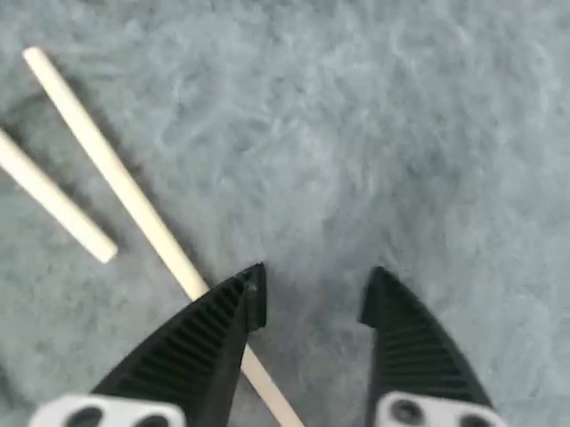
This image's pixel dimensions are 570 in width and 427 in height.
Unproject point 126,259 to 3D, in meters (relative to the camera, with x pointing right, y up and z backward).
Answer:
(-0.046, -0.015, -0.119)

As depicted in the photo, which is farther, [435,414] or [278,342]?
[278,342]

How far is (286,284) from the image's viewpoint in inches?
5.34

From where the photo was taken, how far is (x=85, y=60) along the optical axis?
11.1cm

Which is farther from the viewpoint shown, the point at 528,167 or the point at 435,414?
the point at 528,167

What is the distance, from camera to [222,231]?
127 millimetres

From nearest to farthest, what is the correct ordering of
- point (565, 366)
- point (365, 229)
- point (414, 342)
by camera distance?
point (414, 342), point (365, 229), point (565, 366)

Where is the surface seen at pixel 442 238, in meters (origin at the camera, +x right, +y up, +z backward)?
(0.061, -0.011, -0.154)

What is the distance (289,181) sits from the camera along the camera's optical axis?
0.435 feet

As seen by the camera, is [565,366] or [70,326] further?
[565,366]

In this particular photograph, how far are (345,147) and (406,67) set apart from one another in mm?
37

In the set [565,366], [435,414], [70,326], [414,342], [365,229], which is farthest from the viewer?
[565,366]

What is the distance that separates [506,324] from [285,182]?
0.373 feet

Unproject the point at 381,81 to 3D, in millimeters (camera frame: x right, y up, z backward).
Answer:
(35, 45, -140)

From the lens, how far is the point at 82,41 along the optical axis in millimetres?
110

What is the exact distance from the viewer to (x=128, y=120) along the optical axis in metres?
0.116

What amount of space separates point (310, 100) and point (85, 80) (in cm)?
6.7

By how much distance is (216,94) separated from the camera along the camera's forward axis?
0.123 m

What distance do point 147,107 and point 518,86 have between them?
0.460 feet

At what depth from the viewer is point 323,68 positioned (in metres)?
0.133

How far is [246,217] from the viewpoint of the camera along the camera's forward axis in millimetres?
129

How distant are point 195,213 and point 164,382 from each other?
0.054 meters

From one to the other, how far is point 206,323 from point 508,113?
14.0cm
